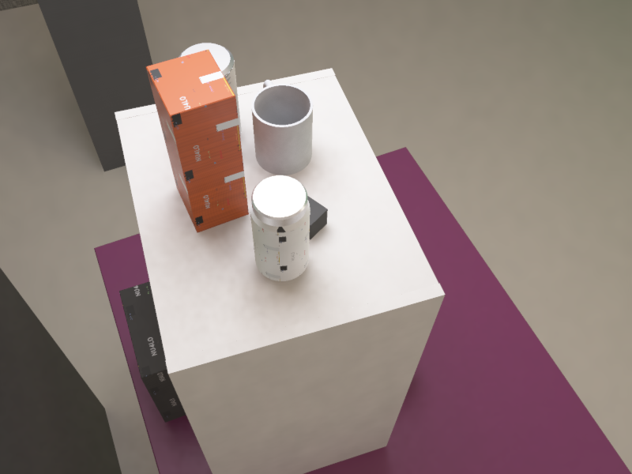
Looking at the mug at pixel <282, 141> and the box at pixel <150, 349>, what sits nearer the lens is the mug.
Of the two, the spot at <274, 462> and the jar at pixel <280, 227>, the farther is the spot at <274, 462>.
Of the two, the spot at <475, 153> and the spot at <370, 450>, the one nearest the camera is the spot at <370, 450>.
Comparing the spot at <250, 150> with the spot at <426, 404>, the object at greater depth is the spot at <426, 404>.
